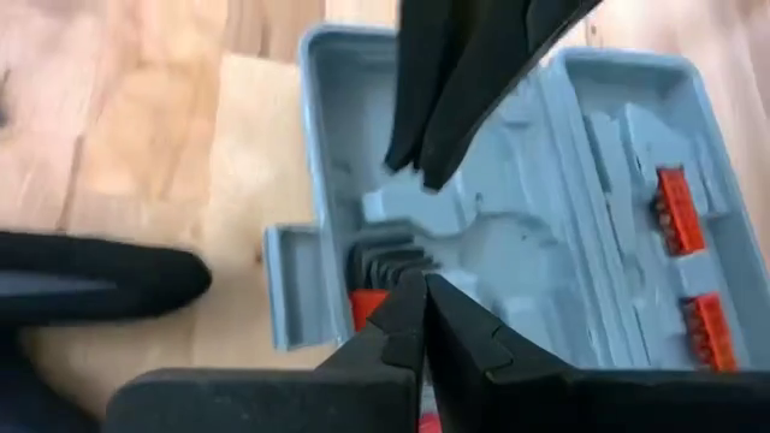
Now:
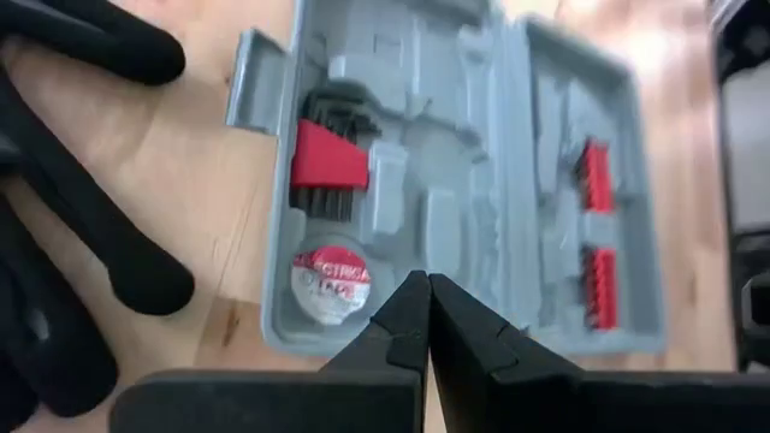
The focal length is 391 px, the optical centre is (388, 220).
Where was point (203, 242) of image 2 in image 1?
out of view
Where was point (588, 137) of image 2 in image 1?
[660, 165]
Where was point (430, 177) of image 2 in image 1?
[501, 289]
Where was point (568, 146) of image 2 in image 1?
[640, 183]
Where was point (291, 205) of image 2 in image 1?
hidden
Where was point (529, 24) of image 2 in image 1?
[566, 56]
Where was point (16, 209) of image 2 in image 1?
out of view
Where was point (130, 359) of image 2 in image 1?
out of view
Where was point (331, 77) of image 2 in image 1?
[369, 219]
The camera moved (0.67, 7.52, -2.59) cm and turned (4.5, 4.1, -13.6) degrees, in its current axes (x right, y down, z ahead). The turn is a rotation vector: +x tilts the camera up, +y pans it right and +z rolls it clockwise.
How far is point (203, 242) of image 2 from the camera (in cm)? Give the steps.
In image 1: out of view, so can't triangulate
Depth by eye ≈ 15.6 cm
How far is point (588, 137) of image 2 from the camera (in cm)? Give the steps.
In image 1: (660, 165)
Lens distortion: small
Without the rotation = (660, 165) rotated by (-4.5, -4.1, 13.6) degrees = (622, 257)
Shift in y = 257 - 137 = 120 px
Pixels from centre = 257 - 220 = 37 px
Depth = (focal length · move down - pixels from centre · move ahead) / shift = (391 · 7.52 - 37 · (-2.59)) / 120 = (2940.32 - (-95.83)) / 120 = 3036.15 / 120 = 25.3 cm
